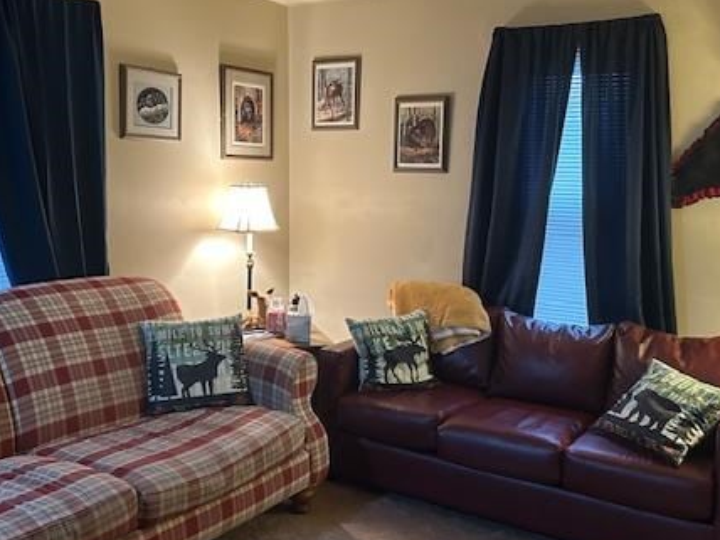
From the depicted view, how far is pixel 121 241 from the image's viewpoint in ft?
12.4

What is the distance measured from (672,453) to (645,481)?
0.14m

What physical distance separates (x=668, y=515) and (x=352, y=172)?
251 cm

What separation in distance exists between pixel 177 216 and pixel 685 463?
2.58m

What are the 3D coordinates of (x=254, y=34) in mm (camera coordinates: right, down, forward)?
(-597, -1338, 4434)

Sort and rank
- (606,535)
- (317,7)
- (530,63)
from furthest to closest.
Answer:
(317,7)
(530,63)
(606,535)

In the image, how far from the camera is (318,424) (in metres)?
3.33

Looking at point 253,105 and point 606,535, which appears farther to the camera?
point 253,105

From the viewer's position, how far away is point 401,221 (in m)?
4.43

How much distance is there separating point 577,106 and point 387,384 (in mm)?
1598

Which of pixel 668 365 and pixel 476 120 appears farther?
pixel 476 120

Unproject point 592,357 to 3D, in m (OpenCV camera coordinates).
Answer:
(1.02, 0.38, 3.50)

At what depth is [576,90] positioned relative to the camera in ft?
12.4

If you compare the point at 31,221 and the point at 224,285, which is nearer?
the point at 31,221

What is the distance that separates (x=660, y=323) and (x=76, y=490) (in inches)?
101

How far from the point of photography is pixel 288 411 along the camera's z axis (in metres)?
3.22

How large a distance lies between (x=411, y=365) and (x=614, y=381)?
89cm

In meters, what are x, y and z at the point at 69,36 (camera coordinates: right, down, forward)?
(-1.24, -1.00, 3.33)

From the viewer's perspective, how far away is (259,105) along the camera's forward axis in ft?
14.7

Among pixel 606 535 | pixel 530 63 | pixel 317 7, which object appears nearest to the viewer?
pixel 606 535

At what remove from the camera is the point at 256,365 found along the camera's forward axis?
10.9 feet

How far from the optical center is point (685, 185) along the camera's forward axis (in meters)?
3.60

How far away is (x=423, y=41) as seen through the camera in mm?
4235
